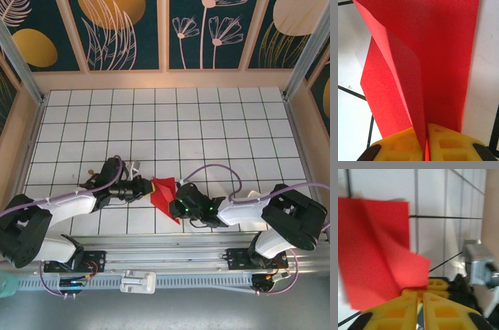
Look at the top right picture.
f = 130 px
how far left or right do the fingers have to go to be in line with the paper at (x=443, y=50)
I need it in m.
Roughly 0.011 meters right.
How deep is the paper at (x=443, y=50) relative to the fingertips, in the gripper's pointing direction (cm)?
Around 2.0 centimeters to go.
